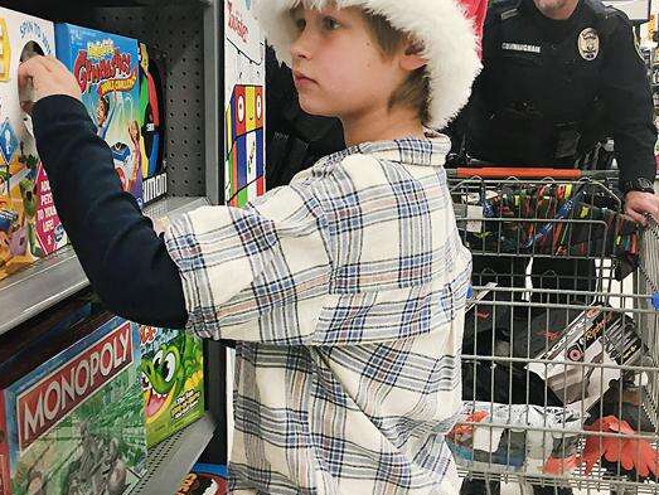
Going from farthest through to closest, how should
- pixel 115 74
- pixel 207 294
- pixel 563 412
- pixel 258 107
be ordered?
pixel 258 107, pixel 563 412, pixel 115 74, pixel 207 294

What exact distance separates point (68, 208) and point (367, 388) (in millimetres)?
461

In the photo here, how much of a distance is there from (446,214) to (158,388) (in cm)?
87

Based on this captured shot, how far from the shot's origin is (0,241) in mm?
986

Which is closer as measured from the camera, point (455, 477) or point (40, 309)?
point (40, 309)

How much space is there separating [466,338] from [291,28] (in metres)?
1.23

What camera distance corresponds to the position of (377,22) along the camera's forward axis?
1066 millimetres

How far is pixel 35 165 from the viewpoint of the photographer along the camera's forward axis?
1066 mm

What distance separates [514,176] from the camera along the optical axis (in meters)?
2.11

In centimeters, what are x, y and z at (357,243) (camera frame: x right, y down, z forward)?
(4, -1, 96)

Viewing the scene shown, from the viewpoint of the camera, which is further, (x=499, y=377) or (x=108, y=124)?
(x=499, y=377)

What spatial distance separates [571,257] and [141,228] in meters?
1.49

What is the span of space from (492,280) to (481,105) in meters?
0.64

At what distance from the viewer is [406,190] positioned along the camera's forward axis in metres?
1.00

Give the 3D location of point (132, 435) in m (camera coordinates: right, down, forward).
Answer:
(-0.39, 0.37, 1.50)

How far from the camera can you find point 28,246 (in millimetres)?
1066

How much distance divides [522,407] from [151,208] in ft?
3.07

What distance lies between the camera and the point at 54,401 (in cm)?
116

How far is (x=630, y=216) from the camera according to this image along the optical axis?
2.03 metres

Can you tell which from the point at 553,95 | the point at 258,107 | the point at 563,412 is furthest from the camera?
the point at 553,95

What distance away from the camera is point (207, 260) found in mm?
892

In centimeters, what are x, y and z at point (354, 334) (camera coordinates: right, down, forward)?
(3, 11, 100)

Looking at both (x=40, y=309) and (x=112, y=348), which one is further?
(x=112, y=348)
